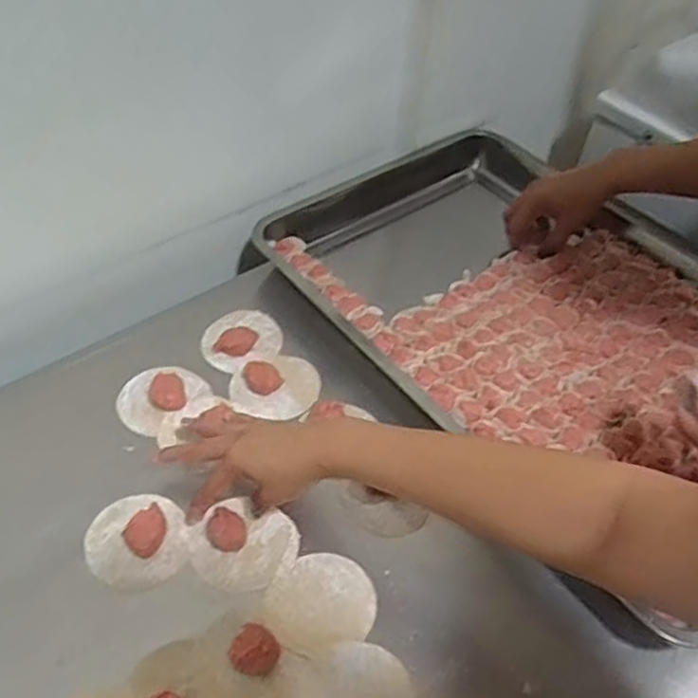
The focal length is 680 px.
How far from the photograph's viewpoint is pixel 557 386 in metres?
0.651

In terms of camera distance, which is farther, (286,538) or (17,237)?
(17,237)

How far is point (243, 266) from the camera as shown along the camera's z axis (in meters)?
0.829

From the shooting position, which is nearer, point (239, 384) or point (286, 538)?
point (286, 538)

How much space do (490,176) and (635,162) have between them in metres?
0.211

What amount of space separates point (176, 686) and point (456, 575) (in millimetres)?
228

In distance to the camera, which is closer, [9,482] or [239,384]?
[239,384]

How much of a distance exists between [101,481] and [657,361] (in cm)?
64.9

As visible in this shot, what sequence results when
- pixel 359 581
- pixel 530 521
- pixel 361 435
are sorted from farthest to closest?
pixel 359 581 → pixel 361 435 → pixel 530 521

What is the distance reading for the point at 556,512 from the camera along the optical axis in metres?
0.386

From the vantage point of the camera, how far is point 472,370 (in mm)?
662

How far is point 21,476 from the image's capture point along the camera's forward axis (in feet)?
2.640

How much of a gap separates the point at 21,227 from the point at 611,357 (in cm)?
68.3

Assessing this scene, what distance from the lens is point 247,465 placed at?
20.62 inches

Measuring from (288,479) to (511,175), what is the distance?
0.589 m

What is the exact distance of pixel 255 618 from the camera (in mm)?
520

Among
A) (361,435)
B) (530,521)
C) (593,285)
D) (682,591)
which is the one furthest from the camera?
(593,285)

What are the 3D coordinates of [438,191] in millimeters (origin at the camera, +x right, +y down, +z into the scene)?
(116, -204, 875)

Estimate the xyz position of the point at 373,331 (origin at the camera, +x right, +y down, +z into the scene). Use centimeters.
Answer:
(2.5, -1.8, 69.4)

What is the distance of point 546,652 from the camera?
517 mm

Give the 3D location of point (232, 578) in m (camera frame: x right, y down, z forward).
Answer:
(-0.094, 0.186, 0.546)

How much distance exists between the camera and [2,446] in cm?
79.8

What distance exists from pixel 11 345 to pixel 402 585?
0.574 meters
